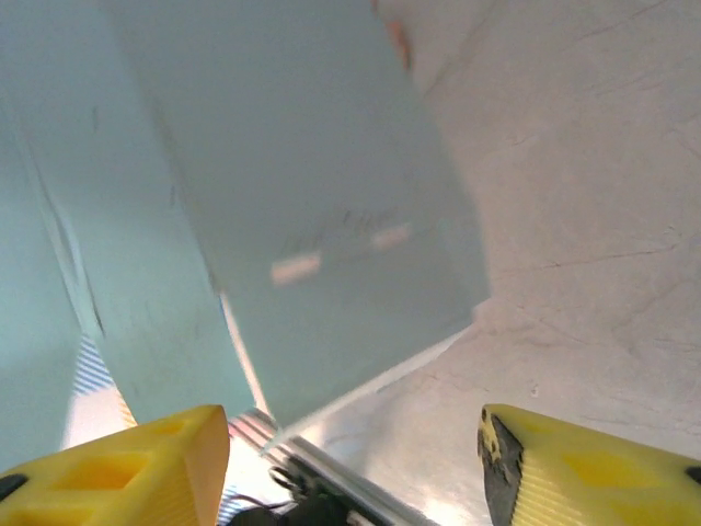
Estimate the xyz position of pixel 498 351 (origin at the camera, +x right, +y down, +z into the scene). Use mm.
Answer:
(111, 63, 311)

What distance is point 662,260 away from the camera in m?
0.22

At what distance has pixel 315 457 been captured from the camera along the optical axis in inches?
21.84

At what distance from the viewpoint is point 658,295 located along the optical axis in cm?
22.8

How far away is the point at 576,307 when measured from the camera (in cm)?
26.3

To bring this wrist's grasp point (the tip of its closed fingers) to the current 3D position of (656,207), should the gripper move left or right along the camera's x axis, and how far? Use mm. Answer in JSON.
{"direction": "right", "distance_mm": 160}

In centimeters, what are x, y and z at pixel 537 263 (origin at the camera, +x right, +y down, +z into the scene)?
(12.4, -0.1, 27.7)

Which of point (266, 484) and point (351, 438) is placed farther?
point (266, 484)

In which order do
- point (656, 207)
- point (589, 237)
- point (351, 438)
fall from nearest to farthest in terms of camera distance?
point (656, 207)
point (589, 237)
point (351, 438)

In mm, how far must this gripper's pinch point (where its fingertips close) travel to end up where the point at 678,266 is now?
214

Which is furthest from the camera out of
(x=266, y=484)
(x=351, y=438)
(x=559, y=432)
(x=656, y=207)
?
(x=266, y=484)

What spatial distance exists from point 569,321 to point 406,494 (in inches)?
10.26

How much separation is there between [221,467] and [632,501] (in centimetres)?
7.3

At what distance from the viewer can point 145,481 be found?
6.2 centimetres

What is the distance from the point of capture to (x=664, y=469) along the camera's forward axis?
63 millimetres

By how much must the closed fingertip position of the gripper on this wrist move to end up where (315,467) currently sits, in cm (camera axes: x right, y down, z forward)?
(-4.0, 22.7, 46.1)

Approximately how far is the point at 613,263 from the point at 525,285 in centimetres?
5.7

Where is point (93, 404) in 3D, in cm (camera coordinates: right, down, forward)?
(-37.6, 21.0, 63.8)

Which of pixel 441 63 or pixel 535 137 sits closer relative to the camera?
pixel 535 137

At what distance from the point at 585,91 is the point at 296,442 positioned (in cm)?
52.9

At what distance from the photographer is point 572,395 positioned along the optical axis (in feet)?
0.90

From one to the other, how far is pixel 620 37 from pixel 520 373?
21.0 cm

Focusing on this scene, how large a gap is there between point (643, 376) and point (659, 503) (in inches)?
8.89

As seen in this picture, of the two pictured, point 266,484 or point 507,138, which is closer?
point 507,138

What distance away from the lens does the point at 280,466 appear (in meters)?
0.64

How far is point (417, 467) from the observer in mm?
405

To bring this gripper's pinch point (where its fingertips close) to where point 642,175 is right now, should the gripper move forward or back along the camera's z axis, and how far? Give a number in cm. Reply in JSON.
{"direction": "forward", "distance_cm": 13.0}
